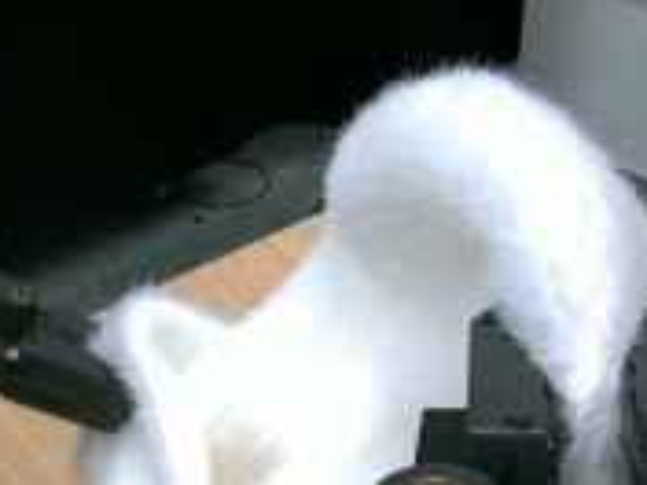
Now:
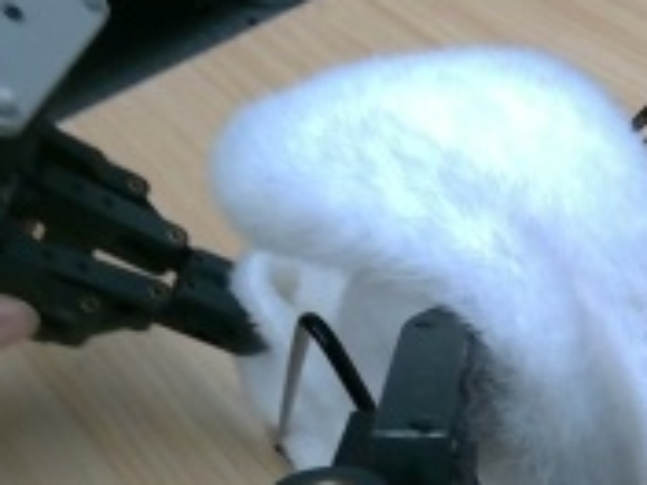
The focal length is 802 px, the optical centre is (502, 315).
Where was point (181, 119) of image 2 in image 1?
hidden
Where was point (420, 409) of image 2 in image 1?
on the gripper
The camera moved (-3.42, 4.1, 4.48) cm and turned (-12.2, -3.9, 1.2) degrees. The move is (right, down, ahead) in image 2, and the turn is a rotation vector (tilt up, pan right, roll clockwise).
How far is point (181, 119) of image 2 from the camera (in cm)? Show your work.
In image 1: hidden, so can't triangulate
Depth by eye ≈ 44.8 cm
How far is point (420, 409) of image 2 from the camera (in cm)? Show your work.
In image 1: it moves with the camera, so can't triangulate
Depth by eye ≈ 7.9 cm
